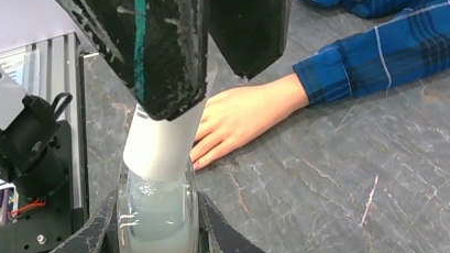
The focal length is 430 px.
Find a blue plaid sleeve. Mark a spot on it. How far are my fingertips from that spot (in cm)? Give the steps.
Where the fingertips would meet: pixel (160, 204), depth ≈ 14.9 cm
Blue plaid sleeve: pixel (434, 37), depth ≈ 50.9 cm
Ahead = object depth - fingertip depth = 50.9 - 14.9 = 36.0 cm
Right of the fingertips ≈ 32.2 cm
Down from the fingertips ≈ -14.8 cm
Total distance = sqrt(ahead^2 + right^2 + down^2) = sqrt(36.0^2 + 32.2^2 + (-14.8)^2) = 50.5 cm
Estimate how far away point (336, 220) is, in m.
0.45
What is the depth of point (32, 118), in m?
0.45
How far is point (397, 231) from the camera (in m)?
0.43
